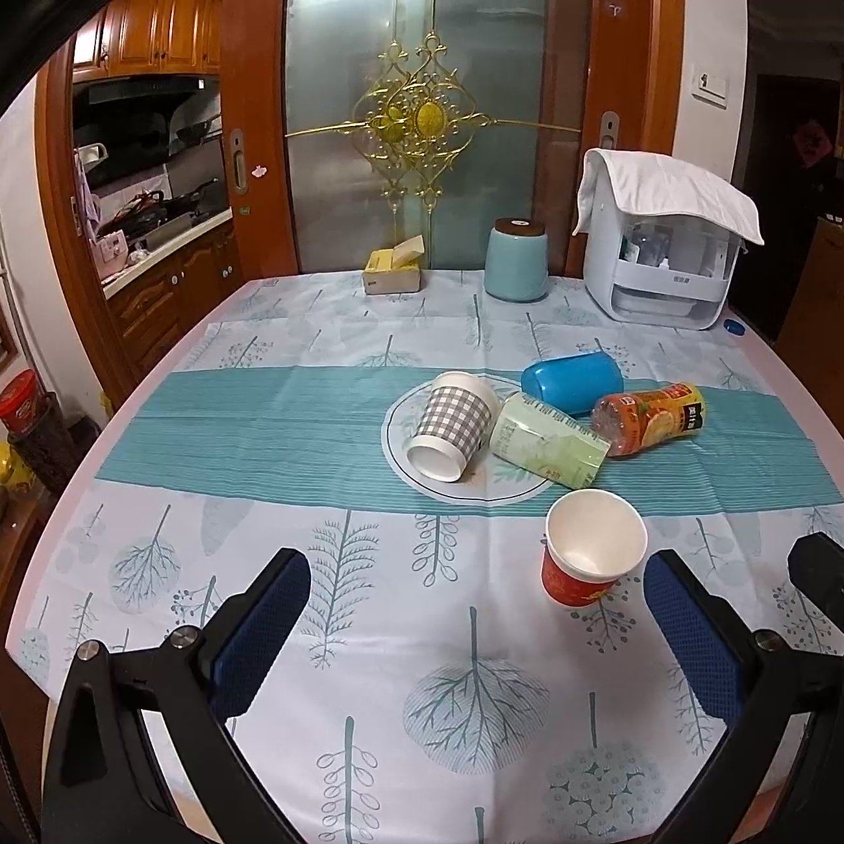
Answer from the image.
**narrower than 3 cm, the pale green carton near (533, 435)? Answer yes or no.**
no

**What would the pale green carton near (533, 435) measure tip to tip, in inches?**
My estimate is 3.9 in.

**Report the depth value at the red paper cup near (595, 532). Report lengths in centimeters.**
The red paper cup near (595, 532) sits about 26.1 cm away.

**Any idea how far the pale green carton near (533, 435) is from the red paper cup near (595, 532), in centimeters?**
11.5 cm

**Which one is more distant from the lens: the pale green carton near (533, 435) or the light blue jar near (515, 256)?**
The light blue jar is deeper.

